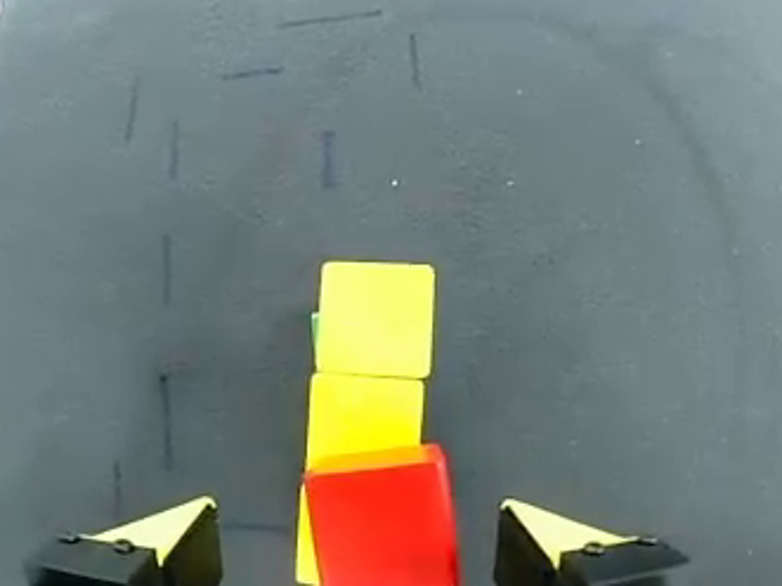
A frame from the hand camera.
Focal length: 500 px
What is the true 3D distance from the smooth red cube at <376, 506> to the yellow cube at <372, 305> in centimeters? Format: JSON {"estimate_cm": 5.3}
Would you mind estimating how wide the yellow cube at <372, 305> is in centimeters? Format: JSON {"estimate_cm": 3.0}
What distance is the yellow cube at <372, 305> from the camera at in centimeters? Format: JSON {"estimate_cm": 13.3}
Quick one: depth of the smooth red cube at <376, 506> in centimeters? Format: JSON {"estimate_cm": 10.8}
